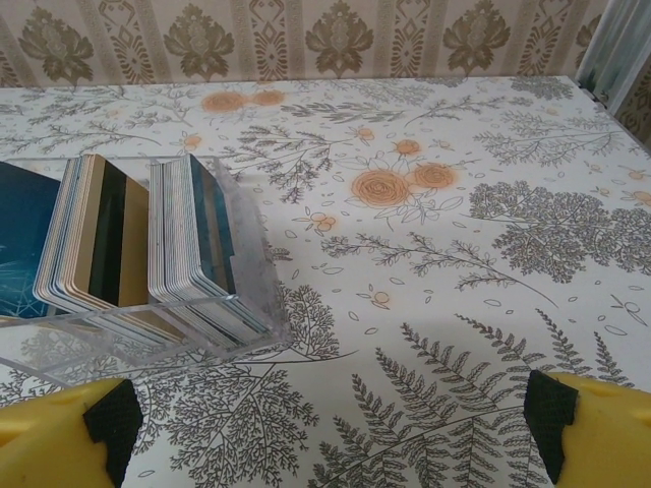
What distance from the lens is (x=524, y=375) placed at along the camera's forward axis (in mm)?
182

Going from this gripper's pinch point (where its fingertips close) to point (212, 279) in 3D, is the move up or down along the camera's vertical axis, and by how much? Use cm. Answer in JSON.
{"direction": "up", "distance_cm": 2.2}

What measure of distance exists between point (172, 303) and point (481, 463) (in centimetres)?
13.8

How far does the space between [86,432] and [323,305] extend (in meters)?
0.142

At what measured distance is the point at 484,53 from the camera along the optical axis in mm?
415

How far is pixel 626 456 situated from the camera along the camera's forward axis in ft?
0.211

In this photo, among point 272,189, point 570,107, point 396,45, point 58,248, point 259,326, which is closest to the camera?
point 58,248

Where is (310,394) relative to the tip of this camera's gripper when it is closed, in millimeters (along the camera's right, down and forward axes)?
(-9, 32, 84)

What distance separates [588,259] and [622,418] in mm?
194

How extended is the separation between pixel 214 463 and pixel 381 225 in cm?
15.8

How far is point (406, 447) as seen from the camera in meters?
0.162

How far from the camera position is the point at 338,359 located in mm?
189

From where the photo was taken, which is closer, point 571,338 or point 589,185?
point 571,338

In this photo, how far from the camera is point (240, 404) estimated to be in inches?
6.86

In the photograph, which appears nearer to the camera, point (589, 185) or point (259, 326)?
point (259, 326)

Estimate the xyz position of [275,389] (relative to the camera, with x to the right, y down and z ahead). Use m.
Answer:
(-0.024, 0.066, 0.179)

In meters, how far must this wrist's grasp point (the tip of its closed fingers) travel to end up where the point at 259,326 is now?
0.092

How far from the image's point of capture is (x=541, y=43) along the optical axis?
0.409 meters

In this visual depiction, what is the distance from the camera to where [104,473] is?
80 mm

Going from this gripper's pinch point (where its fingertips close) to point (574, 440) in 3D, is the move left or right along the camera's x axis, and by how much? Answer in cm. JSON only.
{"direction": "right", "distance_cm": 4.7}

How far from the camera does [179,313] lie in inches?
6.22

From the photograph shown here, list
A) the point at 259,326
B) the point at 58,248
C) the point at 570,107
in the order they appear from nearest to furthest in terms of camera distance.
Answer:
the point at 58,248
the point at 259,326
the point at 570,107

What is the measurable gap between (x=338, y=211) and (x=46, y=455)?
0.688 ft

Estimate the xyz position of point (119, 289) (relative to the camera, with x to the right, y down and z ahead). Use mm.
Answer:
(-81, 18, 153)

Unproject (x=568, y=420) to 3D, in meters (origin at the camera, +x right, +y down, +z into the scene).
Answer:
(0.048, 0.035, 0.079)

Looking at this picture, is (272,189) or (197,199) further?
(272,189)

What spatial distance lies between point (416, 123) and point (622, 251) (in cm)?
17.8
